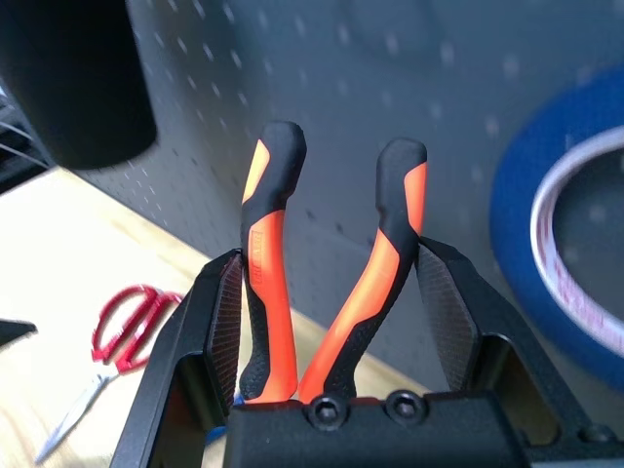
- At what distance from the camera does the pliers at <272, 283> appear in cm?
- 13 centimetres
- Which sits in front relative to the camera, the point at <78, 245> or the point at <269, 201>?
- the point at <269, 201>
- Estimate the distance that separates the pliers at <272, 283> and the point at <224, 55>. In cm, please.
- 16 centimetres
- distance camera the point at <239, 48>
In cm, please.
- 22 centimetres
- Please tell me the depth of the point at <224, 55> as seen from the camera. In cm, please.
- 23 centimetres
